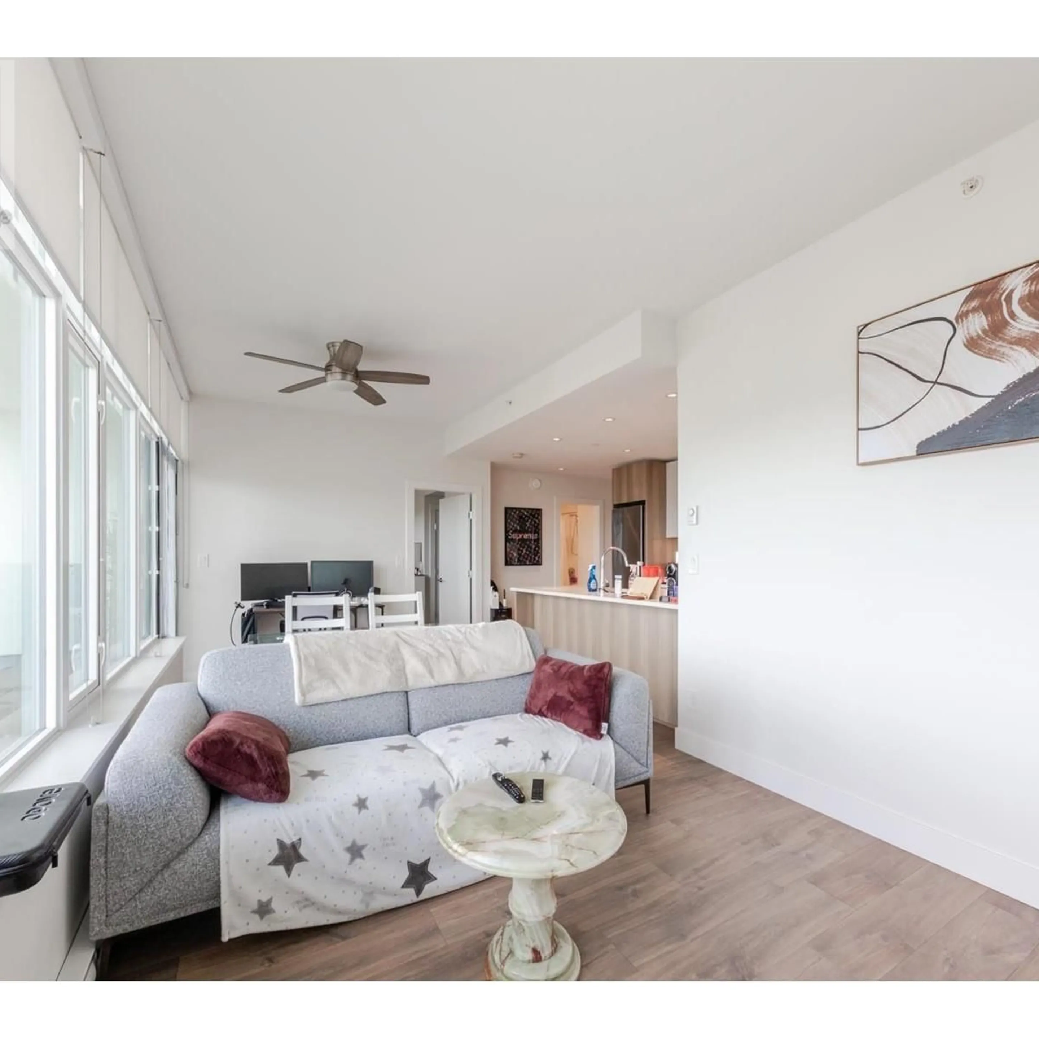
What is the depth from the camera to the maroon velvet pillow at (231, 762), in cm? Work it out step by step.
Edges: (185, 753), (289, 753)
Real span parallel to the image plane ~ 32.7 cm
Span in the image = 289 - 185 = 104 px
Focal length ~ 540 px
Distance = focal length * real span / span in the image = 540 * 32.7 / 104 = 169.8 cm
